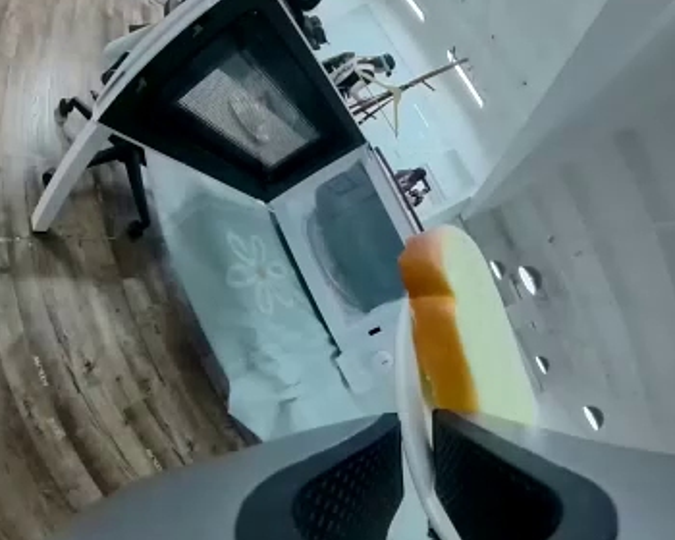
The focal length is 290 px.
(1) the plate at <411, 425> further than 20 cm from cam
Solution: Nope.
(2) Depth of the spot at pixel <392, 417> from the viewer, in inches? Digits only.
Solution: 3.9
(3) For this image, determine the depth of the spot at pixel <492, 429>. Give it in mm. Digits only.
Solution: 76
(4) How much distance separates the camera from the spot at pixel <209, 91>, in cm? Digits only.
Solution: 32.9
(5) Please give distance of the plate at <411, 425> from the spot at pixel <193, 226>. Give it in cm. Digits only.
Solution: 45.7
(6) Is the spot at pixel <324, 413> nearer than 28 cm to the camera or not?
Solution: Nope.
